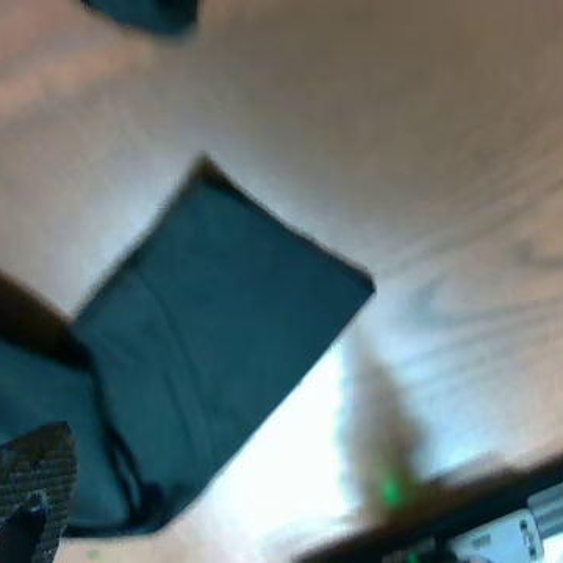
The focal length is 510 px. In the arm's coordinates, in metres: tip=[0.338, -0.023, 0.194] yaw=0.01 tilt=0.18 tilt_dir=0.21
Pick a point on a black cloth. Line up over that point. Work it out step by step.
Black cloth: at (207, 327)
Spot straight below the gripper: (263, 200)
Error right in the image: about -0.038 m
Error up in the image: about -0.079 m
Image right, in the arm's axes = (cos(yaw), sin(yaw)) = (cos(0.01), sin(0.01)) = (1.000, 0.010)
Image up, in the arm's axes = (-sin(yaw), cos(yaw)) = (-0.010, 1.000)
Move = error right * image right + error up * image up = -0.038 * (1.000, 0.010) + (-0.079) * (-0.010, 1.000) = (-0.037, -0.079) m
New position = tip + move = (0.338, -0.023) + (-0.037, -0.079) = (0.301, -0.102) m
Distance to move = sqrt((-0.037)^2 + (-0.079)^2) = 0.087 m
Lined up before moving (within 0.02 m)? 0.087 >= 0.02, so no
